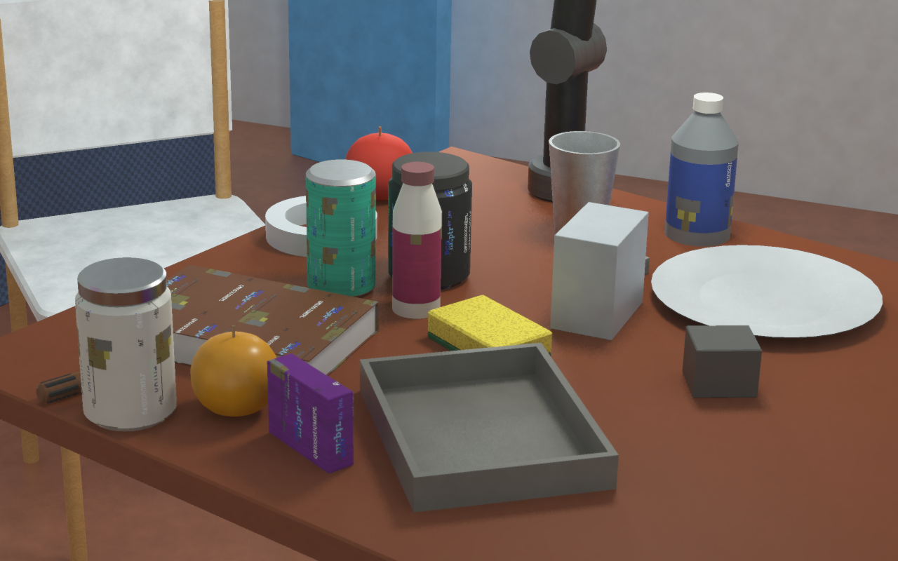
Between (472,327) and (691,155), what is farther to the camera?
(691,155)

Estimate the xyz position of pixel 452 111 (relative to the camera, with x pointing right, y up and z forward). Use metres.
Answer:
(0.011, 0.460, 4.699)

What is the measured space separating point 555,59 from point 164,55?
1274mm

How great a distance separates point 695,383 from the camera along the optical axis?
1467 millimetres

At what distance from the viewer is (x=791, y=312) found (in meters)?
1.63

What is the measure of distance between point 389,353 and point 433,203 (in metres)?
0.15

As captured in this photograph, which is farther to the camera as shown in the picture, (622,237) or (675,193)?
(675,193)

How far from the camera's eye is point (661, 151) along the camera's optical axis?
4.52m

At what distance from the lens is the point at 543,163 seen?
1.91 meters

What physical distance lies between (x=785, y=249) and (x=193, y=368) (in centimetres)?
65.5

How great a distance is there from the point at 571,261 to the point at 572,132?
0.848 ft

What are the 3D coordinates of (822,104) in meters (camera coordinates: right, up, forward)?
(0.938, 0.441, 4.323)

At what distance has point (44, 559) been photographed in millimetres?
2835

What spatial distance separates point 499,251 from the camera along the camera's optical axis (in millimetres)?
1768

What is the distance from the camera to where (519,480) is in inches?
51.42

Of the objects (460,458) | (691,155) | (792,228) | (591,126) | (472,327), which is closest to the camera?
(460,458)

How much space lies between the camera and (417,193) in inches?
61.86
